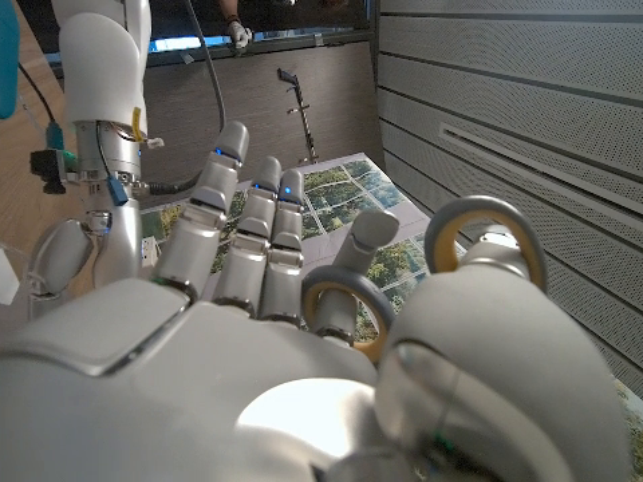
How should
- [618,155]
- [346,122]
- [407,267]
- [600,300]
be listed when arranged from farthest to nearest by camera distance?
[346,122] → [600,300] → [618,155] → [407,267]

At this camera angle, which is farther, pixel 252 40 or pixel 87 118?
pixel 252 40

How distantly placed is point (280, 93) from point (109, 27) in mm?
1767

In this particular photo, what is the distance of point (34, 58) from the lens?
2.028 ft

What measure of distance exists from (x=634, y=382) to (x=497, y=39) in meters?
1.394

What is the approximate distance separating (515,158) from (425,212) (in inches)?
28.67

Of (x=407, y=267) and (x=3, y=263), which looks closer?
(x=3, y=263)

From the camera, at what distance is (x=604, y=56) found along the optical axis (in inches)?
38.52

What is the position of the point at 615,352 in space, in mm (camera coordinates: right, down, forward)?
(1163, 409, 1136)

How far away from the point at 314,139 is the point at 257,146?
391 mm

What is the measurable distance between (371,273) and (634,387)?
4.016 ft

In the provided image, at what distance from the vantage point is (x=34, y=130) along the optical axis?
534 mm

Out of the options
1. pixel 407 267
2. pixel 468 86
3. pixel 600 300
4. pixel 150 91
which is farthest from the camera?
pixel 150 91

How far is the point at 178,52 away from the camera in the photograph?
1713 mm

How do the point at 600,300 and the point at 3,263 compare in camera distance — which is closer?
the point at 3,263

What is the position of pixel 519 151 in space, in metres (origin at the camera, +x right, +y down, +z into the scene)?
(0.884, -0.366, 1.321)

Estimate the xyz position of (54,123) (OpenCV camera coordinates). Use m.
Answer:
(-0.279, -0.113, 0.323)

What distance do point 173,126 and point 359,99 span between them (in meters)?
1.235

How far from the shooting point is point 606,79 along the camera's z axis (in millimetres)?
988

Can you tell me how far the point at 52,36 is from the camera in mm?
1551

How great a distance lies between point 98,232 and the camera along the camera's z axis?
30.3 centimetres

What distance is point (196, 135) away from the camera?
1.822 meters

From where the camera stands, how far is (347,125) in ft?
7.084
